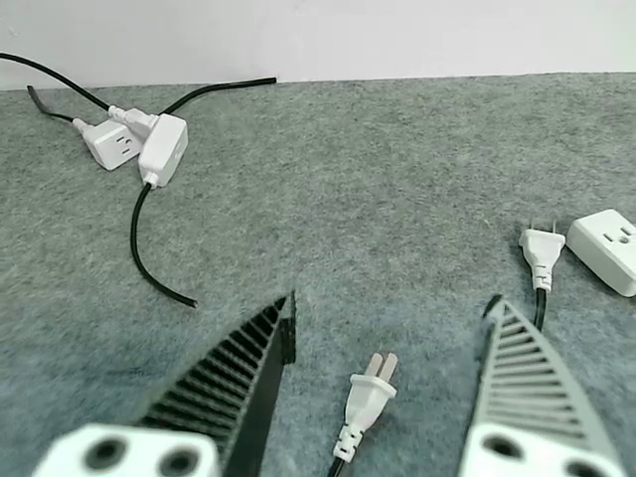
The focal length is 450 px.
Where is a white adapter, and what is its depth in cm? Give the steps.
Position in the image: (113, 144)
Endpoints: (89, 147), (125, 125)
Span in pixels = √((125 − 89)² + (147 − 125)²) = 42 px
Actual span ≈ 3.1 cm
Distance = focal length × actual span / span in pixels = 450 × 3.1 / 42 = 33.2 cm
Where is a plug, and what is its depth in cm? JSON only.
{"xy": [542, 245], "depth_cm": 26.2}
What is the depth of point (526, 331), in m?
0.106
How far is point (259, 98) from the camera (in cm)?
40.3
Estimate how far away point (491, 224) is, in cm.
29.0
